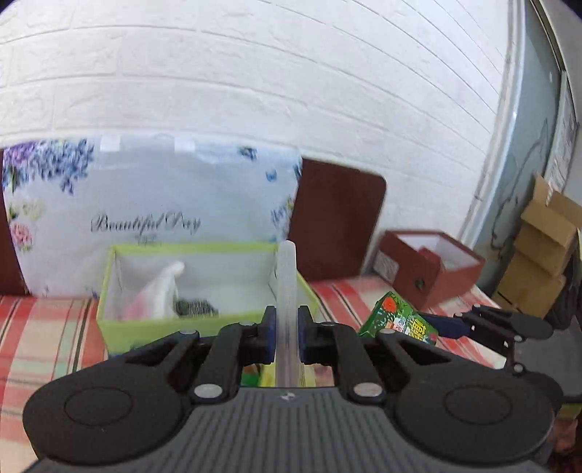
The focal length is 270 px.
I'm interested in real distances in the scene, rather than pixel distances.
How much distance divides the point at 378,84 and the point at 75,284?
654 mm

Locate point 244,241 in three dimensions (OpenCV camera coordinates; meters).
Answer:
(-0.072, -0.008, 0.452)

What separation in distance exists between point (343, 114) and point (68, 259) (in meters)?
0.527

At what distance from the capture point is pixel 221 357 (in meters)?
0.076

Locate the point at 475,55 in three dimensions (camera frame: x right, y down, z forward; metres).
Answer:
(0.537, -0.544, 0.477)

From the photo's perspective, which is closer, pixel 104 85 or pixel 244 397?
pixel 244 397

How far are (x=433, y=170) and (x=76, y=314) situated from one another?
2.699 feet

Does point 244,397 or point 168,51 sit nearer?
point 244,397

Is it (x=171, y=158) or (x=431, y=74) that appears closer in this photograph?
(x=171, y=158)

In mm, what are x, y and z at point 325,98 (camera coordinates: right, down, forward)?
(64, -252, 408)

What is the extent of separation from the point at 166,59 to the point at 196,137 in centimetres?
13.1

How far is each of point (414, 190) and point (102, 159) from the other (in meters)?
0.654

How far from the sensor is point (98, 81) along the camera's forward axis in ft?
0.825

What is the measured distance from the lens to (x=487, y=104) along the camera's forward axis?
58.8cm

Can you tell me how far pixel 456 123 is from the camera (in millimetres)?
566

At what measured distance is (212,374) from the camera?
0.217ft

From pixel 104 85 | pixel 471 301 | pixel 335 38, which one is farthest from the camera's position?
pixel 471 301

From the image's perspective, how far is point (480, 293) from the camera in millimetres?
659

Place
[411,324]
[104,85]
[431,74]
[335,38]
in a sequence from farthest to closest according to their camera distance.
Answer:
[431,74], [335,38], [104,85], [411,324]

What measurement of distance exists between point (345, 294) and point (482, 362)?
0.343 meters

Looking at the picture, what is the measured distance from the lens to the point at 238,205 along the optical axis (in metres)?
0.415

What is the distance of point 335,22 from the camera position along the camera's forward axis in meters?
0.337

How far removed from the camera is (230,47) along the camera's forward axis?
0.308 metres
